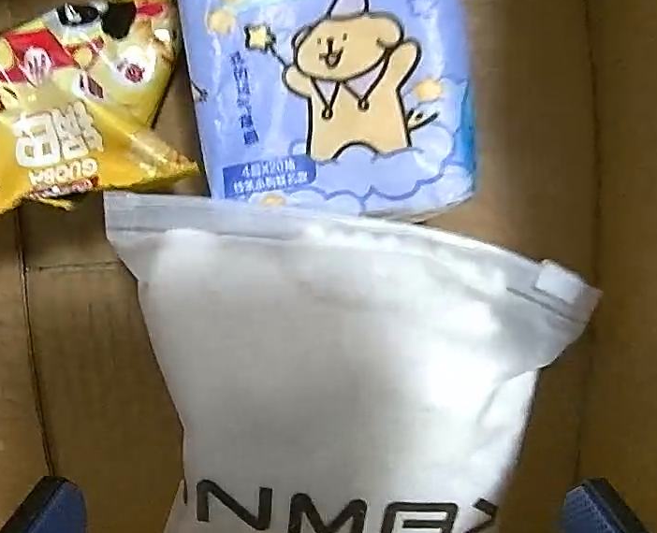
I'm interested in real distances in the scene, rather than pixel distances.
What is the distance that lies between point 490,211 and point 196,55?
94mm

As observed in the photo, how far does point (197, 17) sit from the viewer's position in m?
0.129

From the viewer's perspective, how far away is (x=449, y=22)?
0.404 feet

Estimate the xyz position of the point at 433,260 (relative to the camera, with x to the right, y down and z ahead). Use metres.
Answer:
(0.024, -0.002, 0.128)

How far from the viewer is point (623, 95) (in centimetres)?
14.8

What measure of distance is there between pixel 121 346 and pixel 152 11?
0.353 ft

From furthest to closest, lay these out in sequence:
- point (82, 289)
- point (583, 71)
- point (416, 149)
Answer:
point (82, 289)
point (583, 71)
point (416, 149)

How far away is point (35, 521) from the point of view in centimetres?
8.2

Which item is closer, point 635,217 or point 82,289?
point 635,217

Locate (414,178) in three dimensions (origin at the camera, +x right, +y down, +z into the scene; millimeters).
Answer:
(19, -20, 129)

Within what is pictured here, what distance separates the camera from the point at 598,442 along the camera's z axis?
169mm

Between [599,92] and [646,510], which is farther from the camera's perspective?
[599,92]

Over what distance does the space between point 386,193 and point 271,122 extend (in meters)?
0.032

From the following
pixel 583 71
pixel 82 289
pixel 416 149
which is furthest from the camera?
pixel 82 289

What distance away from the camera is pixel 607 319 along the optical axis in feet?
0.542

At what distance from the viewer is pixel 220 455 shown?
5.43 inches

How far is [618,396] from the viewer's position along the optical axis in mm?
159

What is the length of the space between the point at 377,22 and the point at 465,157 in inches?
1.48

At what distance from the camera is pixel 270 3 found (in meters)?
0.128

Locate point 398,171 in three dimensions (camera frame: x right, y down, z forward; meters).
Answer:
(0.016, -0.022, 0.130)

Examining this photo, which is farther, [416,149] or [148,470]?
[148,470]

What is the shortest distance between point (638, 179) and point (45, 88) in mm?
164

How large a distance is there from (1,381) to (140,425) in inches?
2.40
